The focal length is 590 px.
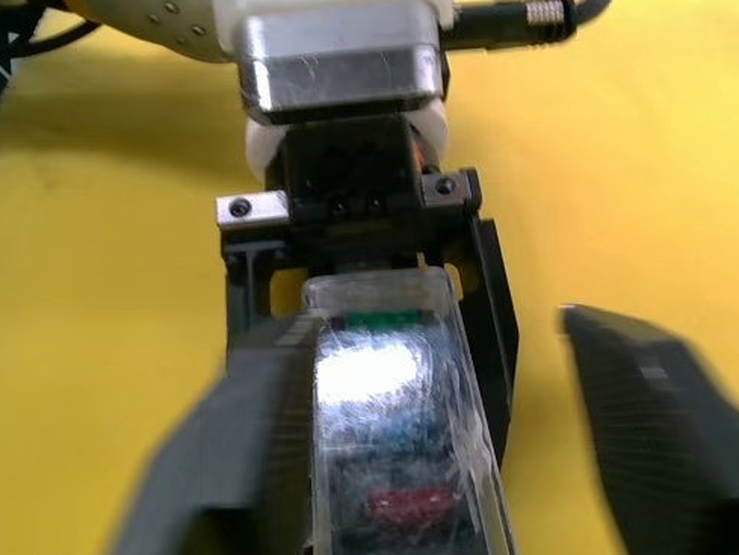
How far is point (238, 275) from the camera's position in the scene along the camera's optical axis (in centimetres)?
17.0

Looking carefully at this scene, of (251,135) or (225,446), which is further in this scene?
(251,135)

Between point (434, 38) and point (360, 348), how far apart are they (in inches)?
2.79

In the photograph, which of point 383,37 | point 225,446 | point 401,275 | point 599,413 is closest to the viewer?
point 225,446

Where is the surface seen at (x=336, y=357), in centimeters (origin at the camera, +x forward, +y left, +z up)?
(14.1, 0.8, -1.9)

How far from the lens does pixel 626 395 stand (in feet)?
0.245

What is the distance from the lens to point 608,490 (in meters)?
0.081

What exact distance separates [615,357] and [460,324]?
0.068m

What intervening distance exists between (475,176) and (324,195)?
46 mm

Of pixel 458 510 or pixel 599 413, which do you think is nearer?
pixel 599 413

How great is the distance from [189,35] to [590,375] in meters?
0.187

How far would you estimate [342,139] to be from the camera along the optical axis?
0.545 ft

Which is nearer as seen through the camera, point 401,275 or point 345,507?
point 345,507

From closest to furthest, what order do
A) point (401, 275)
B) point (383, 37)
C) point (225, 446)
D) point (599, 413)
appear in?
point (225, 446) → point (599, 413) → point (383, 37) → point (401, 275)

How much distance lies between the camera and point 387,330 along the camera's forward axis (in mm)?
145

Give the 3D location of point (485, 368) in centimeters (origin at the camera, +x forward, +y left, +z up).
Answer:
(15.5, -3.1, -2.4)

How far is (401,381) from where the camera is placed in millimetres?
135

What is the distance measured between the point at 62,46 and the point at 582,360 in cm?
28.5

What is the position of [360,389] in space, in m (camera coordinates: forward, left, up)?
(0.135, 0.002, -0.025)

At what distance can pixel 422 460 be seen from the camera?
123 millimetres

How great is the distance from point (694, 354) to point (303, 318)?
57mm

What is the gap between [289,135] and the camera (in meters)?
0.167

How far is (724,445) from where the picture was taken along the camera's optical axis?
6.1cm
